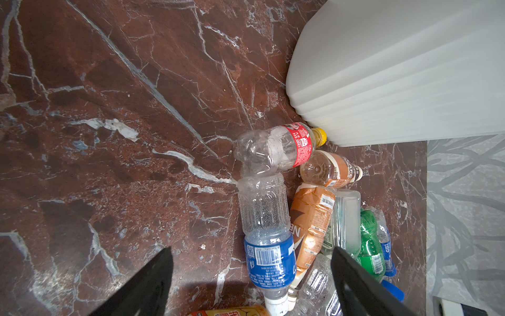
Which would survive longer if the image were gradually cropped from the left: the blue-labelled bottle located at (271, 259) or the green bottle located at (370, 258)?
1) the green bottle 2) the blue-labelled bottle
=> 1)
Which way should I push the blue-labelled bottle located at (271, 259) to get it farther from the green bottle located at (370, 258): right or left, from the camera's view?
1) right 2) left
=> 2)
